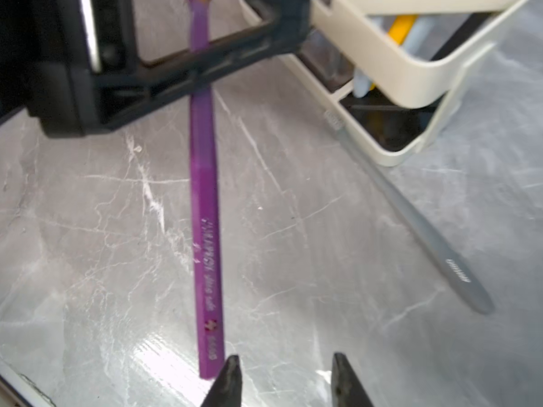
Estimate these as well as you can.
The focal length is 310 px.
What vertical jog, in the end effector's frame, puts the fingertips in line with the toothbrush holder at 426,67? 74mm up
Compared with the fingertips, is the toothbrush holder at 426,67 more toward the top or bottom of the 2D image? top
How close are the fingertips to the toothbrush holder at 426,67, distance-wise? roughly 140mm
